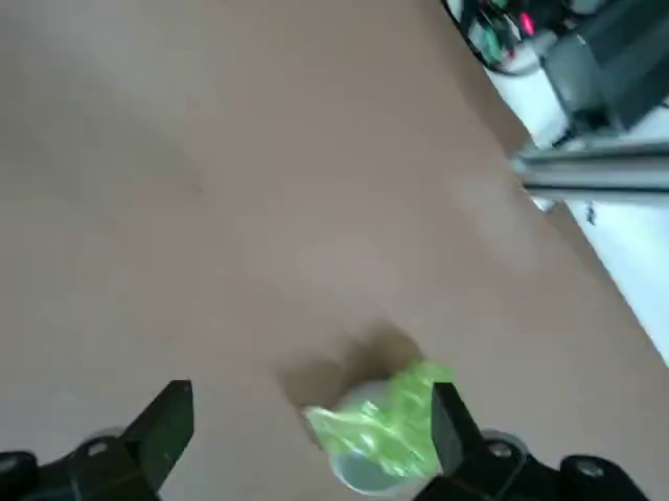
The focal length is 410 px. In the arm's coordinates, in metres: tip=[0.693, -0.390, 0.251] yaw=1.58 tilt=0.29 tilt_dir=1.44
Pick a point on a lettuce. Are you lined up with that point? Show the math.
Lettuce: at (393, 422)
Where the gripper would land: (258, 269)
Gap right in the image ≈ 0.121 m
Gap up in the image ≈ -0.152 m
Image right, in the arm's axes = (cos(yaw), sin(yaw)) = (cos(1.58), sin(1.58)) = (-0.009, 1.000)
Image up, in the arm's axes = (-sin(yaw), cos(yaw)) = (-1.000, -0.009)
Move = gap right × image right + gap up × image up = 0.121 × (-0.009, 1.000) + (-0.152) × (-1.000, -0.009) = (0.151, 0.122) m
New position = tip + move = (0.693, -0.390) + (0.151, 0.122) = (0.844, -0.268) m
Distance to move = √(0.151² + 0.122²) = 0.194 m
Lined up (within 0.02 m)? 0.194 ≥ 0.02, so no
